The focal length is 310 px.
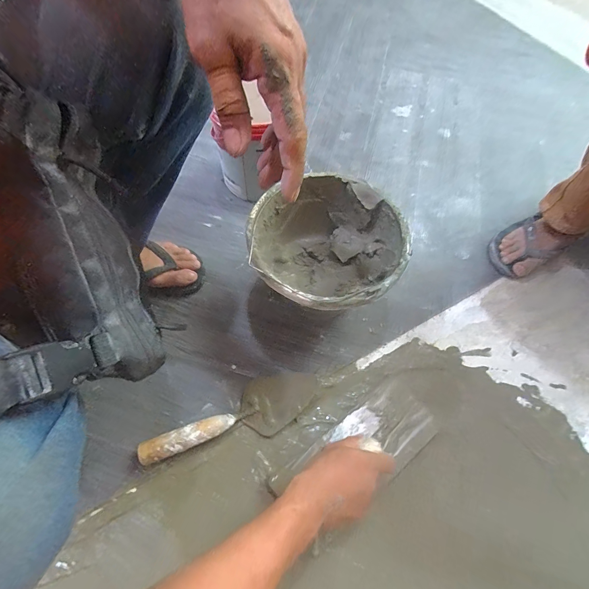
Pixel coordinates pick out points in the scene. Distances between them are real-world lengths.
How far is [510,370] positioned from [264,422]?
461 millimetres

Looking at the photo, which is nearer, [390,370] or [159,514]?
[159,514]

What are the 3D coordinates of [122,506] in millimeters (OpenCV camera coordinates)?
(-248, 306, 444)

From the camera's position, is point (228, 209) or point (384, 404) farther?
point (228, 209)

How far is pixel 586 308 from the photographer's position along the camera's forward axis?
638mm

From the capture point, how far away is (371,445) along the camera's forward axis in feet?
1.36

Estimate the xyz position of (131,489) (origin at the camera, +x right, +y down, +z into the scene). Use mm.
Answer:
(-240, 287, 453)

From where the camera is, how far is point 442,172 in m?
0.80

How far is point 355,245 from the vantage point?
0.57 metres

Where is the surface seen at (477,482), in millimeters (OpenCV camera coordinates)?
(284, 291, 478)

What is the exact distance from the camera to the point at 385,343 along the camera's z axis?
0.58 m

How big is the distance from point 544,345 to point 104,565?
81.0 centimetres

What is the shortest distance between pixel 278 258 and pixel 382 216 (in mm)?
193

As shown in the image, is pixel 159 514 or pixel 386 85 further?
pixel 386 85

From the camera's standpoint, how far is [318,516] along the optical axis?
329 mm

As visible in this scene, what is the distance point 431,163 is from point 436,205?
136 mm

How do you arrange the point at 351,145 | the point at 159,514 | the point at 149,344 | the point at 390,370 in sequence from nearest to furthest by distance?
1. the point at 149,344
2. the point at 159,514
3. the point at 390,370
4. the point at 351,145

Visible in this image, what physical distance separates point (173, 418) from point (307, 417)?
0.714 feet

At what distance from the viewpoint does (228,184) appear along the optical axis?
737 millimetres

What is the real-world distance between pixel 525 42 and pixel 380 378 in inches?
54.46

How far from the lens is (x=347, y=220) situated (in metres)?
0.57

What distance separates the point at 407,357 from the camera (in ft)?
1.85

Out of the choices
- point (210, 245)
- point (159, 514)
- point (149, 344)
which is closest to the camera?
point (149, 344)
